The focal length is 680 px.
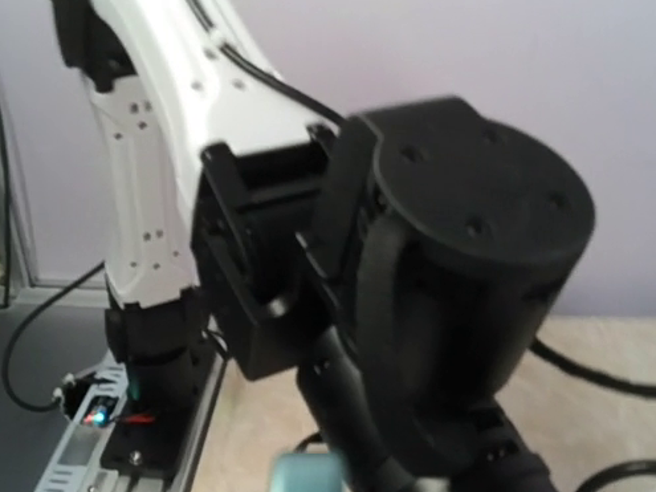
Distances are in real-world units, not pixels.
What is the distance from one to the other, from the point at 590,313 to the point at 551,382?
0.189 m

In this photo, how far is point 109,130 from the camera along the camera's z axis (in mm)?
433

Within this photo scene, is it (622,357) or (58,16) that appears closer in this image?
(58,16)

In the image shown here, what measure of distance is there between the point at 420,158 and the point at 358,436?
8.8cm

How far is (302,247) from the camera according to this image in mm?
211

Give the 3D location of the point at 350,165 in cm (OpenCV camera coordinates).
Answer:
(0.6, -2.2, 18.2)

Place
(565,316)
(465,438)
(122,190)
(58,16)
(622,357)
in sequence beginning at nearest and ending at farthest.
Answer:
(465,438)
(58,16)
(122,190)
(622,357)
(565,316)

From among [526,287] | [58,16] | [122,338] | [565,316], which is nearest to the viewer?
[526,287]

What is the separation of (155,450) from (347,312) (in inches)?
17.36

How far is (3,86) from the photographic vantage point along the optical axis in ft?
2.349

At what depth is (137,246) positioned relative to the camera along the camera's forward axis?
492 mm

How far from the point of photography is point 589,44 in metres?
0.668

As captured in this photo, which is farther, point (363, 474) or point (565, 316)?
point (565, 316)

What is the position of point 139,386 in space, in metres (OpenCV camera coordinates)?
(-0.172, 0.128, 0.597)

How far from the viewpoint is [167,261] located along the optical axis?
0.513 metres

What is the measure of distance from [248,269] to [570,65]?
56.5 cm

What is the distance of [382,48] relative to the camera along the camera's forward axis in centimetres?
68.6

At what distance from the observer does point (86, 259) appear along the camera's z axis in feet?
2.716

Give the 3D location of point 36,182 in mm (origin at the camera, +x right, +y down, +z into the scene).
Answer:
(-354, -79, 779)

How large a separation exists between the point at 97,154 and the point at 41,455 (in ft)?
1.152

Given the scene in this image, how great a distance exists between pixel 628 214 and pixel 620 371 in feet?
0.624

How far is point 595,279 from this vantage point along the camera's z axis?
79.7cm
